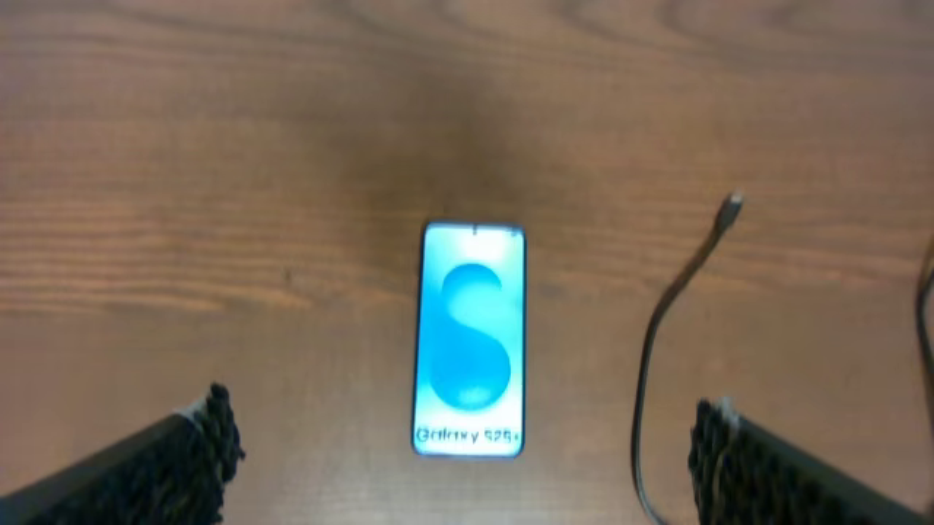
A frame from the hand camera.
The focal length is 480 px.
Right now, the phone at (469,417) is 0.23 meters from the gripper tips.
